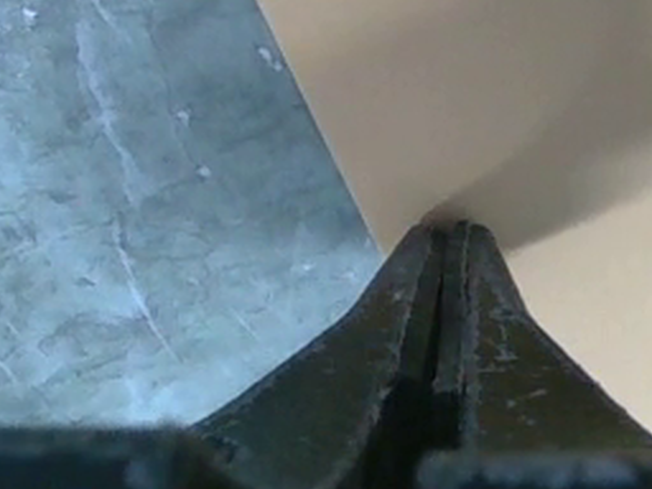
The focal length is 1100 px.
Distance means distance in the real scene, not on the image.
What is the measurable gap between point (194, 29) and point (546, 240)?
56 millimetres

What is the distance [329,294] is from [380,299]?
4.6 cm

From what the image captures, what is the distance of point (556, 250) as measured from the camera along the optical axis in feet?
0.50

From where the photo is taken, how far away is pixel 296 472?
72mm

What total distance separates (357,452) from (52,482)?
0.04 meters

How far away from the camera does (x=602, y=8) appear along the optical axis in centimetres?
12.5

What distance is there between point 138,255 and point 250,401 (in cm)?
6.8

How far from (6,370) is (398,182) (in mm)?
65

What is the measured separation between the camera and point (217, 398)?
0.17 m

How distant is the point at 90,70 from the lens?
13.3cm

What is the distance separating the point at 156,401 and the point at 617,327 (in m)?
0.07

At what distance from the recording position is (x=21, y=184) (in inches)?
5.72

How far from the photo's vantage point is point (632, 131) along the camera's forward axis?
137 mm

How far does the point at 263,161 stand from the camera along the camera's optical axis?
0.468 feet

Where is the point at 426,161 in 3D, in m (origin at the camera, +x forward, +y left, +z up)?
(0.141, -0.013, 0.011)

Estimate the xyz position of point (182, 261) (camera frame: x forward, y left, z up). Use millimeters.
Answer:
(155, 19, -2)

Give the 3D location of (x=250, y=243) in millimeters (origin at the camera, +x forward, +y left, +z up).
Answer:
(152, 9, 1)

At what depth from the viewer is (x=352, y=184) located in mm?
144
